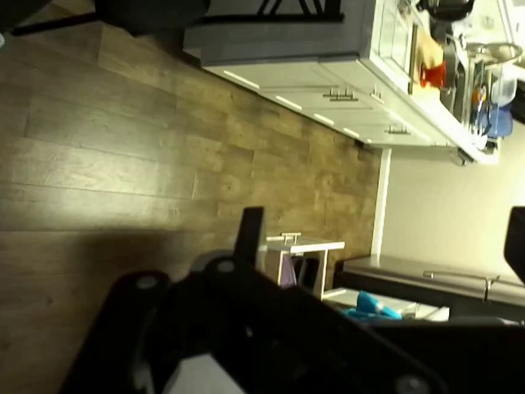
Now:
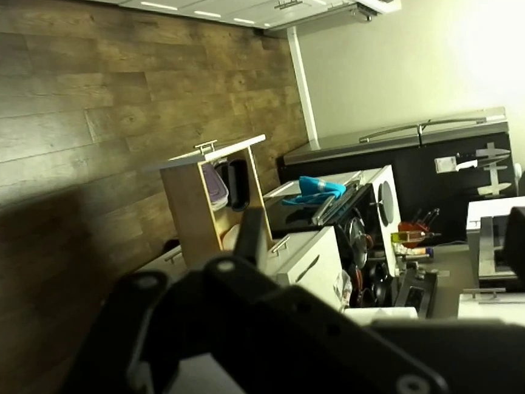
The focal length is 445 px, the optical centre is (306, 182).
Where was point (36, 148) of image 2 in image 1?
[148, 189]
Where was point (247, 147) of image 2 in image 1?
[325, 250]
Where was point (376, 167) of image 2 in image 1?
[433, 304]
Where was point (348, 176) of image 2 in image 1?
[403, 305]
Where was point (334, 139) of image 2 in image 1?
[395, 262]
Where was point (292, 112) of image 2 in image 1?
[364, 223]
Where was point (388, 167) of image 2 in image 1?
[446, 309]
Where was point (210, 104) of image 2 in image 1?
[296, 194]
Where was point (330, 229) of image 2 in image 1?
hidden
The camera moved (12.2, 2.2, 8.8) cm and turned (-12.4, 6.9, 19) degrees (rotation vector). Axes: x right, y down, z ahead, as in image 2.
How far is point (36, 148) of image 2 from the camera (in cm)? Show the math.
Match in image 1: (148, 189)
Lens distortion: small
Corrected for the turn = (148, 189) rotated by (12.4, -6.9, -19) degrees = (79, 155)
Shift in x = 79 - 36 = 43 px
Pixels from centre = 79 - 306 = -227 px
Depth = (focal length · move right - pixels from centre · move ahead) / shift = (445 · 12.2 - (-227) · 8.8) / 43 = (5429 - (-1997.6)) / 43 = 7426.6 / 43 = 172.7 cm
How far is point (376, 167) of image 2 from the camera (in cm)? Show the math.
Match in image 1: (433, 304)
Lens distortion: small
Corrected for the turn = (433, 304) rotated by (12.4, -6.9, -19) degrees = (390, 168)
Shift in x = 390 - 376 = 14 px
Pixels from centre = 390 - 306 = 84 px
Depth = (focal length · move right - pixels from centre · move ahead) / shift = (445 · 12.2 - 84 · 8.8) / 14 = (5429 - 739.2) / 14 = 4689.8 / 14 = 335.0 cm
